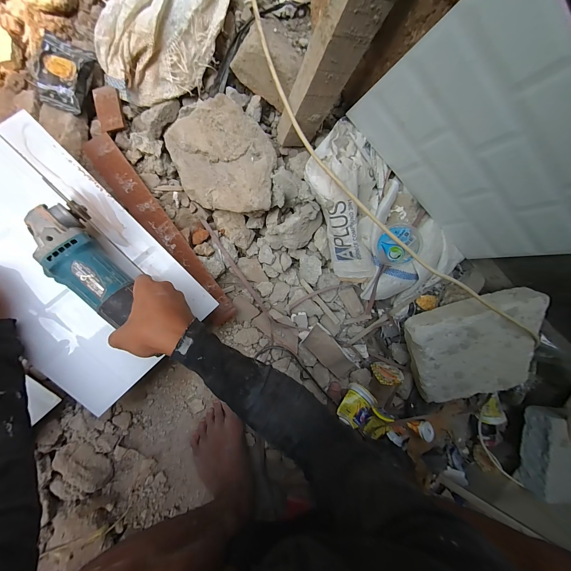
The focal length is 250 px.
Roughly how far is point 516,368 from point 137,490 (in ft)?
2.594

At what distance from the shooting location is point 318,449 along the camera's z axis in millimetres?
312

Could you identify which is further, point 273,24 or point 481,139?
point 273,24

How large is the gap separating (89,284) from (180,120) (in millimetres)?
303

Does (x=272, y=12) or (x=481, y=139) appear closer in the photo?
(x=481, y=139)

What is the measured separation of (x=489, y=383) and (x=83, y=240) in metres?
0.792

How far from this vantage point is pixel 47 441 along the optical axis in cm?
42.9

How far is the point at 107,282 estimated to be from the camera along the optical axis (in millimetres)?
332

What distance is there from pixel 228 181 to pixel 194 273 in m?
0.181

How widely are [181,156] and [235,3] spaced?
0.796 feet

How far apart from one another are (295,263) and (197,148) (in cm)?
28.9

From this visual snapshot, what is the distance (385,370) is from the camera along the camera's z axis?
60.2 centimetres

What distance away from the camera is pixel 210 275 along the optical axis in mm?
503

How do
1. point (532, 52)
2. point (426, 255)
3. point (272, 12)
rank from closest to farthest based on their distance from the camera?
point (532, 52), point (272, 12), point (426, 255)

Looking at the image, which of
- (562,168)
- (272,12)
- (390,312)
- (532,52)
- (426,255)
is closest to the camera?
(532,52)

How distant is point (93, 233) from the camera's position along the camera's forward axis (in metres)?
0.373

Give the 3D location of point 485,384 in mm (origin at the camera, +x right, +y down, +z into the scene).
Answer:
(441, 219, 560)

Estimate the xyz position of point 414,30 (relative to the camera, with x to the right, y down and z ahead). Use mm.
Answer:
(154, -304, 303)

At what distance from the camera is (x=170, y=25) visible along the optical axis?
1.259 ft

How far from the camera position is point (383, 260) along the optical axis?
1.455 ft

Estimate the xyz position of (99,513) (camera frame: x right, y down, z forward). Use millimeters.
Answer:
(-317, 388, 431)

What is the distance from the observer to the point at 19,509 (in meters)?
0.276

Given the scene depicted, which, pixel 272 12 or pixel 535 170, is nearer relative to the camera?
pixel 535 170
